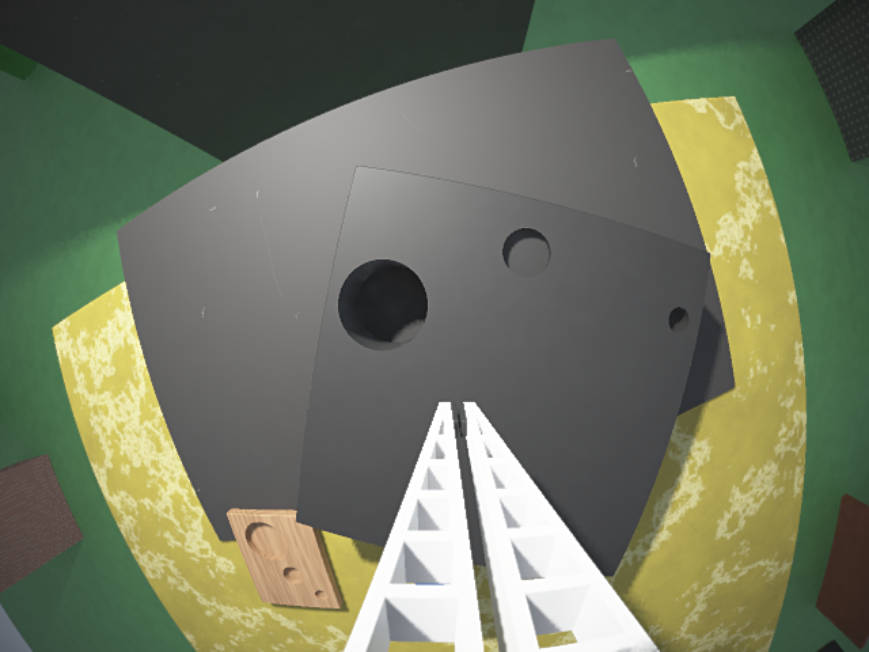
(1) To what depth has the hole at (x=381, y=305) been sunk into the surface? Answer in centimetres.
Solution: 3.8
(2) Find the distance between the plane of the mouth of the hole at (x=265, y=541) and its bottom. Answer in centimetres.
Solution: 0.7
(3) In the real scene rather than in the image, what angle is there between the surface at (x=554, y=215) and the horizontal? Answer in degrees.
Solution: 0
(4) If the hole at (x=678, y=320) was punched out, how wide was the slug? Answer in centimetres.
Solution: 1.4
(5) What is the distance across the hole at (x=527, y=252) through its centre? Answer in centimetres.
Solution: 2.4
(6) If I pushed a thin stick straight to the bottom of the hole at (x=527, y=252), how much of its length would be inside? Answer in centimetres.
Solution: 0.5
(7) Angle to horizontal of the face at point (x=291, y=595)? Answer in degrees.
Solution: 0
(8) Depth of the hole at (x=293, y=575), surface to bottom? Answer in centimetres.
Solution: 0.6
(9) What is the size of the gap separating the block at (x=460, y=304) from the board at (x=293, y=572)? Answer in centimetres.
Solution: 2.6
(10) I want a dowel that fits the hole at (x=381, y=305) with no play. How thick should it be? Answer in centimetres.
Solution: 4.5
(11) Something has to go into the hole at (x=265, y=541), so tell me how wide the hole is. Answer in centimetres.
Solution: 3.7
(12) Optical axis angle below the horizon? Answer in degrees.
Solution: 85
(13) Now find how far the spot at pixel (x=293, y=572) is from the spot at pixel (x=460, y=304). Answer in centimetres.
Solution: 25.3
